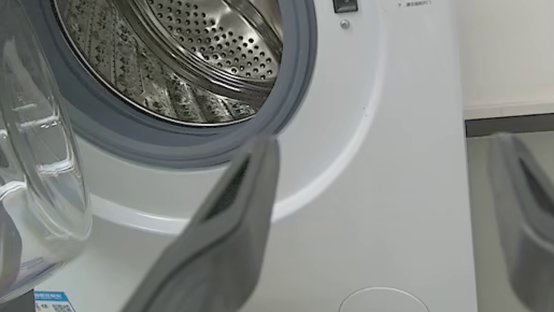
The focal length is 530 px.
(1) What's the camera's distance to the spot at (457, 65)?
Solution: 46.0cm.
(2) In this image, is the spot at (224, 301) over 20cm away from the camera?
Solution: no
(3) Farther one, the spot at (442, 68) or the spot at (144, 44)?
Solution: The farther one is the spot at (144, 44).
(4) Could you check if the spot at (358, 130) is closer to the camera than 28cm?
Solution: no
(5) Distance from camera: which is greater, the spot at (200, 136) or the spot at (110, 15)?
Solution: I'd go with the spot at (110, 15).
(6) So how far is the spot at (457, 65) from the spot at (442, 68)?
Solution: Best guess: 1.4cm.
